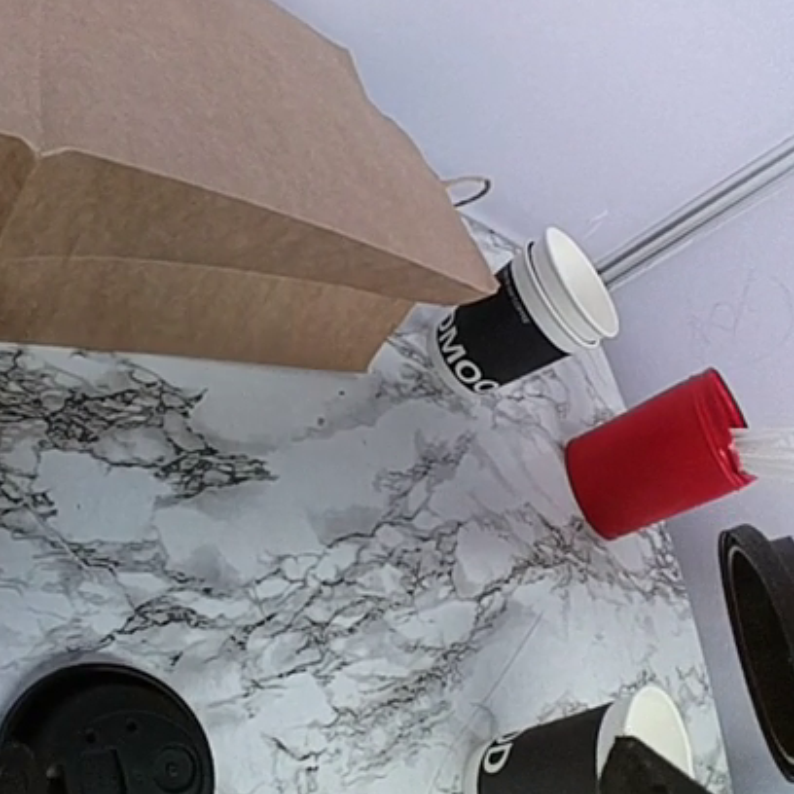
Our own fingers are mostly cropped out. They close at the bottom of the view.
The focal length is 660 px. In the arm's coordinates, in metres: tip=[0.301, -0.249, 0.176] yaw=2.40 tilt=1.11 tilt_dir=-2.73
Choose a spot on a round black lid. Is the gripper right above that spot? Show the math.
Round black lid: at (119, 744)
Spot straight below the gripper: (33, 773)
Error right in the picture ~ 0.026 m
Error up in the picture ~ 0.014 m
Picture right, in the arm's axes = (cos(yaw), sin(yaw)) = (cos(2.40), sin(2.40)) = (-0.737, 0.675)
Picture up, in the arm's axes = (-sin(yaw), cos(yaw)) = (-0.675, -0.737)
Move = error right * picture right + error up * picture up = 0.026 * (-0.737, 0.675) + 0.014 * (-0.675, -0.737) = (-0.029, 0.007) m
Target = tip + move = (0.301, -0.249) + (-0.029, 0.007) = (0.272, -0.242) m
Distance to move = sqrt((-0.029)**2 + 0.007**2) = 0.030 m
Lined up (within 0.02 m)? 0.030 >= 0.02, so no
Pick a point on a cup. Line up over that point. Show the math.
Cup: at (551, 310)
Spot straight below the gripper: (33, 773)
Error right in the picture ~ 0.246 m
Error up in the picture ~ 0.279 m
Picture right, in the arm's axes = (cos(yaw), sin(yaw)) = (cos(2.40), sin(2.40)) = (-0.737, 0.675)
Picture up, in the arm's axes = (-sin(yaw), cos(yaw)) = (-0.675, -0.737)
Move = error right * picture right + error up * picture up = 0.246 * (-0.737, 0.675) + 0.279 * (-0.675, -0.737) = (-0.370, -0.040) m
Target = tip + move = (0.301, -0.249) + (-0.370, -0.040) = (-0.069, -0.289) m
Distance to move = sqrt((-0.370)**2 + (-0.040)**2) = 0.372 m
Already lined up (within 0.02 m)? 0.372 >= 0.02, so no
